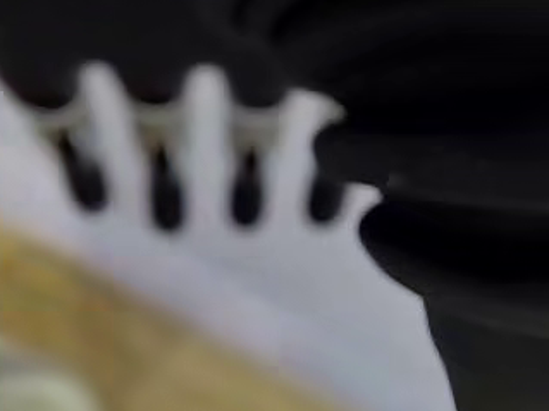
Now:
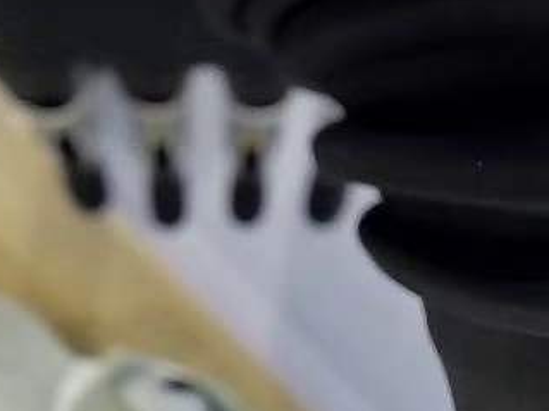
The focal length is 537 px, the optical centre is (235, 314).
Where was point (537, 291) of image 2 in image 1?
on the gripper
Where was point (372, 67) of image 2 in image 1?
on the gripper
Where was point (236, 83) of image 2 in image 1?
on the gripper
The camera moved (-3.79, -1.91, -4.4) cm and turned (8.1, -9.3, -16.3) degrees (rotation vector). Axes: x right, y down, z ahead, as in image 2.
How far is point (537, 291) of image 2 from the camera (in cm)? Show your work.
Match in image 1: it moves with the camera, so can't triangulate
Depth ≈ 6.6 cm
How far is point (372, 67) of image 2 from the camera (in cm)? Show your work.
Match in image 1: it moves with the camera, so can't triangulate
Depth ≈ 6.6 cm
